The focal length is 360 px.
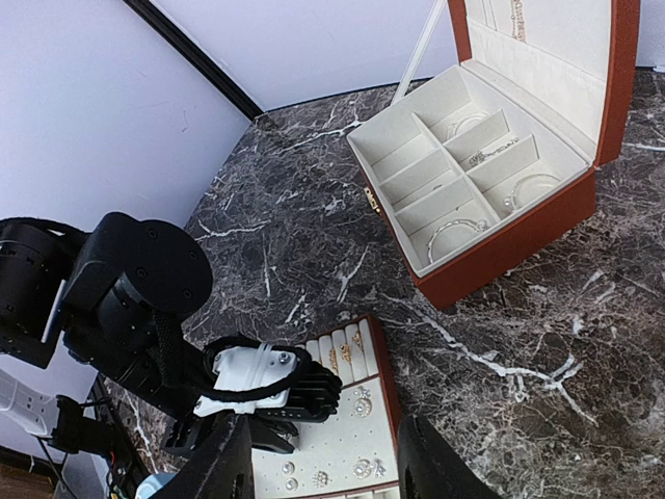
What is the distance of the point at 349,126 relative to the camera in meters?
0.539

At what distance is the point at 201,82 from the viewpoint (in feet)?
2.438

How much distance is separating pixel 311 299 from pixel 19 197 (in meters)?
0.590

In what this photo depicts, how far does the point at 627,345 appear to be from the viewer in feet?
0.617

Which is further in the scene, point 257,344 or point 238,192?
point 238,192

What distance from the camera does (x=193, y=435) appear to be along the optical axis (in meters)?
0.207

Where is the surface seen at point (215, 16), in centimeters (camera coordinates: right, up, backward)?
(-21.0, 46.0, -57.4)

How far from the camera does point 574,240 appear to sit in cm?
25.2

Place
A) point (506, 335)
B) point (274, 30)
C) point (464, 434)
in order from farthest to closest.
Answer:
point (274, 30), point (506, 335), point (464, 434)

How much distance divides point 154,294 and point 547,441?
26.9 cm

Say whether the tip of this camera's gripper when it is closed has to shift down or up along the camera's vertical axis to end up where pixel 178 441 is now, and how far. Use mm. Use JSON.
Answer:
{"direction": "down", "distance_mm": 84}

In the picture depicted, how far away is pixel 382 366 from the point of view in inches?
11.29

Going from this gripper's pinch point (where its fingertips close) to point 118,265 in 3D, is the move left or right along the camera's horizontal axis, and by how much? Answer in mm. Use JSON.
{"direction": "left", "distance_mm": 96}

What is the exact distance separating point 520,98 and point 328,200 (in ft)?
0.895

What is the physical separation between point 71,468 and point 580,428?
0.896 meters

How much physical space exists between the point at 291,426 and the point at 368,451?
0.070 meters

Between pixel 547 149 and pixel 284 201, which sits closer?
pixel 547 149

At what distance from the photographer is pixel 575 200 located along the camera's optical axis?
0.761 ft

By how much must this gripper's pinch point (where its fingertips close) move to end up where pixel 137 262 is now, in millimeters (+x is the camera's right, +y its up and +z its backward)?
(-90, 46, -64)

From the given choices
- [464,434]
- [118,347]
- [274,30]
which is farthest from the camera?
[274,30]

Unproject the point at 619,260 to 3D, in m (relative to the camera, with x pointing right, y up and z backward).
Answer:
(0.241, -0.008, -0.219)

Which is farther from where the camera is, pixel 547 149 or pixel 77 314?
pixel 547 149

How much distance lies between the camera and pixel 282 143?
0.641 meters

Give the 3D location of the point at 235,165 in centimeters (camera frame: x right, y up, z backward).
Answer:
(-18.2, 17.7, -71.6)

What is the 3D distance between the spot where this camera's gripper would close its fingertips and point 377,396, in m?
0.195

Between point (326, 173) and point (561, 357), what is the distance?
0.389 meters

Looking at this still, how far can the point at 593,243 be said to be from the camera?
0.240 metres
